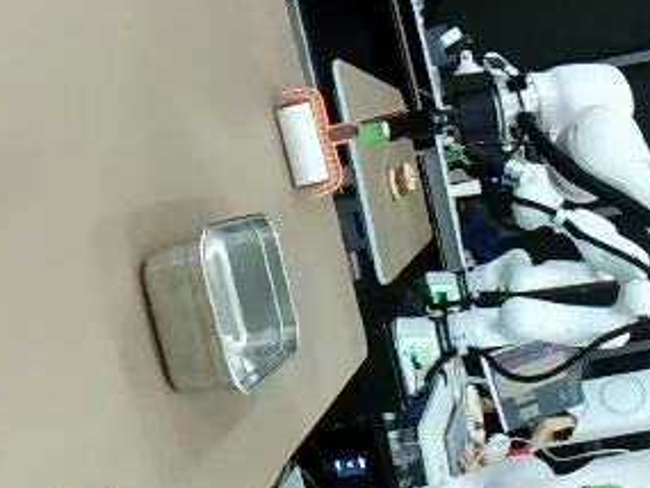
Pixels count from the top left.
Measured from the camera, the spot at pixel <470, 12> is 396.9 centimeters away.
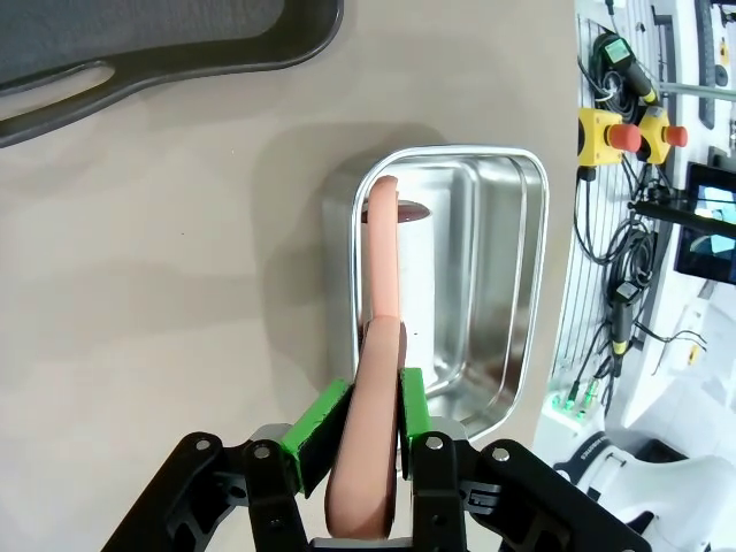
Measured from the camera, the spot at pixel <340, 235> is 19.2 centimeters away.
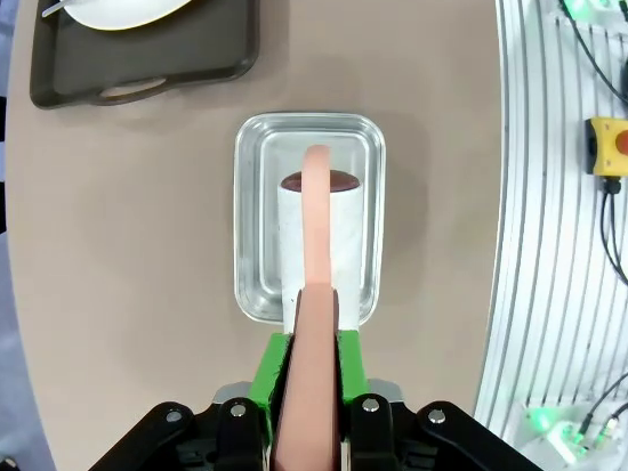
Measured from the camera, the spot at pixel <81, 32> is 39.5 centimeters away.
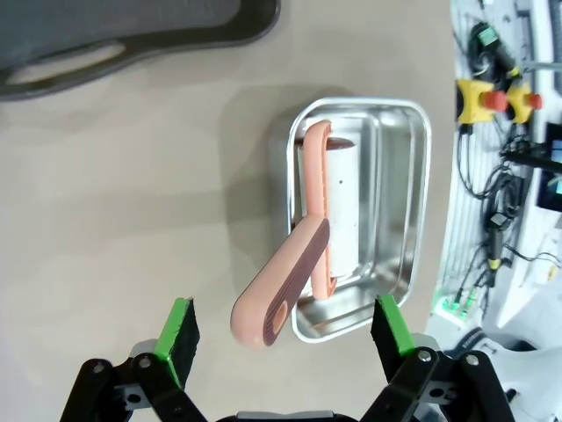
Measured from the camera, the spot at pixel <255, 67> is 21.5 centimeters away.
